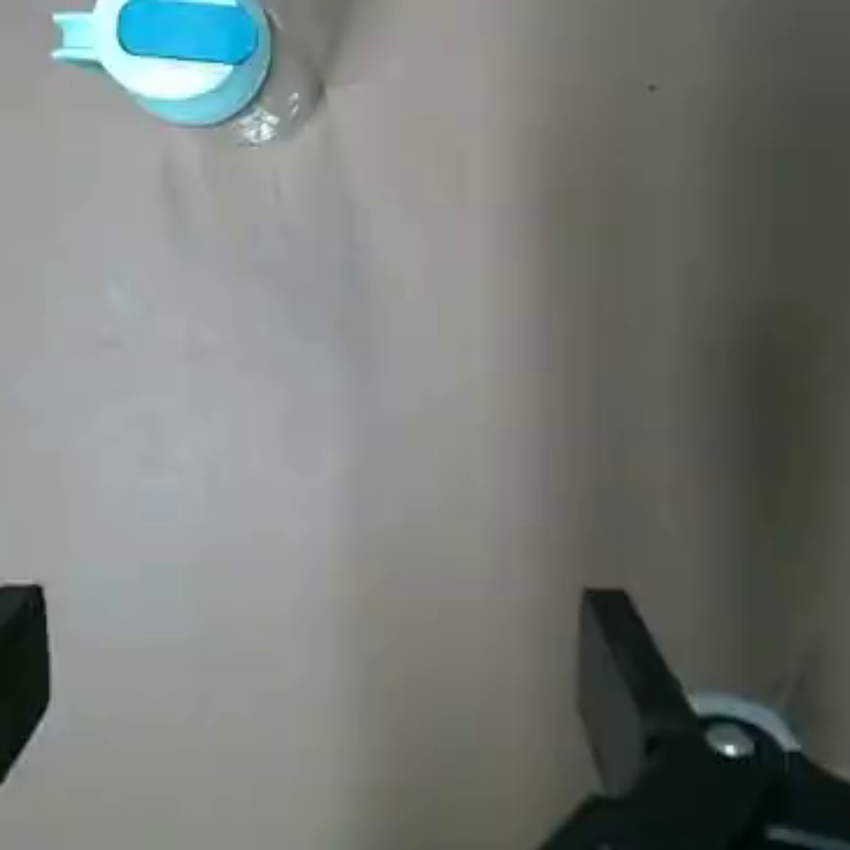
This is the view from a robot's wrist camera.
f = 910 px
shift to point the fingers at the bottle:
6.7 cm to the left, 13.3 cm up.
the bottle depth along approach from the fingertips:
20.8 cm.
